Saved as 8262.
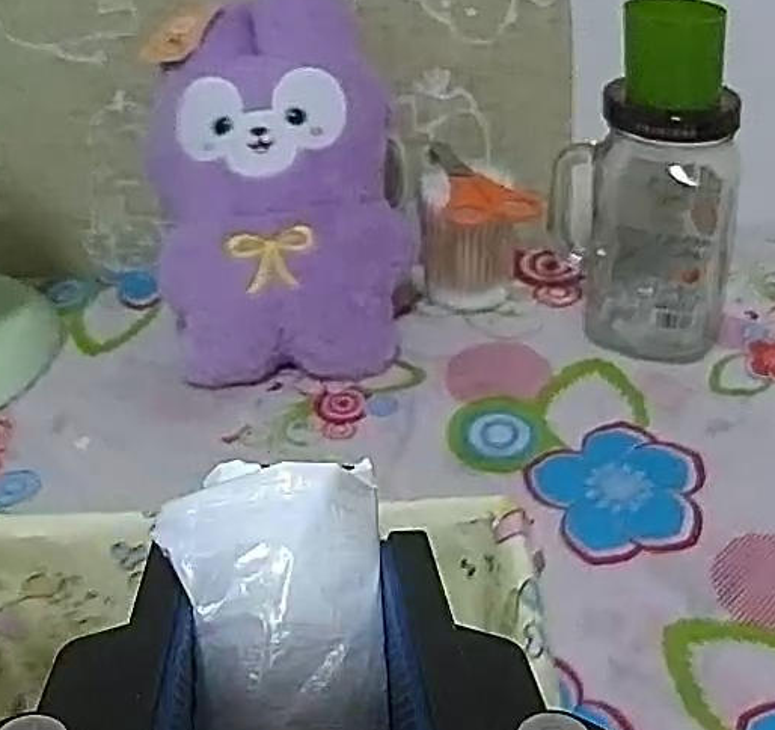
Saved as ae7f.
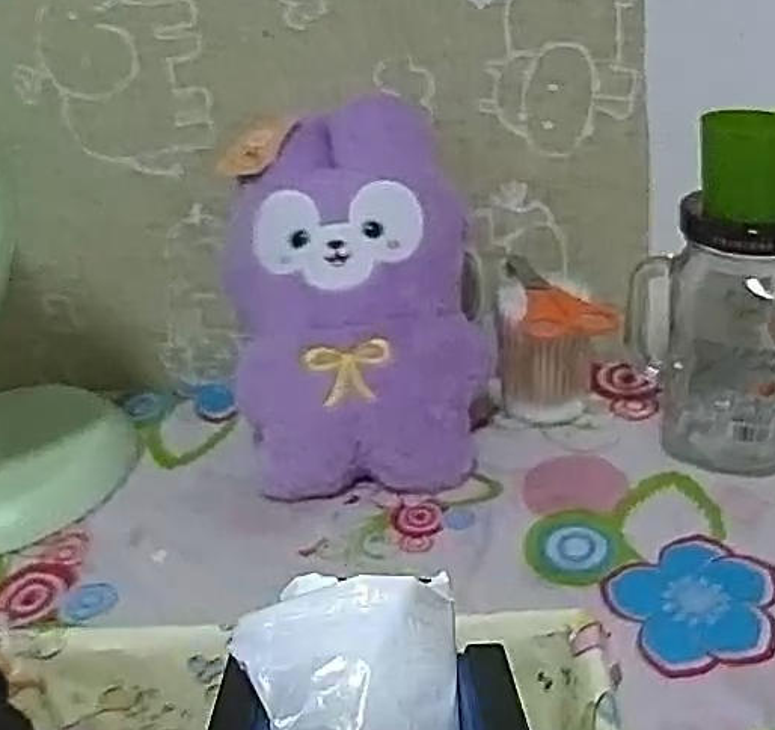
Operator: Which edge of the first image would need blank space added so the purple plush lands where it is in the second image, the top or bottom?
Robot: top
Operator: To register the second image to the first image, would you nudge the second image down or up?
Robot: up
